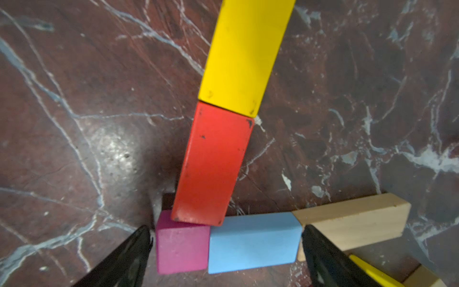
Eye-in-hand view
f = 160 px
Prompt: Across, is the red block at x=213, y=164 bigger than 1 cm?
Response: yes

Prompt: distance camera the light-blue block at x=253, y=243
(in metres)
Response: 0.101 m

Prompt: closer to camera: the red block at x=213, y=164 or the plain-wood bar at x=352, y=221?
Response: the red block

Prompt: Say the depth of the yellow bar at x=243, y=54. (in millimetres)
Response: 72 mm

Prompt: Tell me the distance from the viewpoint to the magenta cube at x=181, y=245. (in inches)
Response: 3.6 in

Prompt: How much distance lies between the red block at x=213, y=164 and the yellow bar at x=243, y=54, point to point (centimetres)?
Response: 5.0 cm

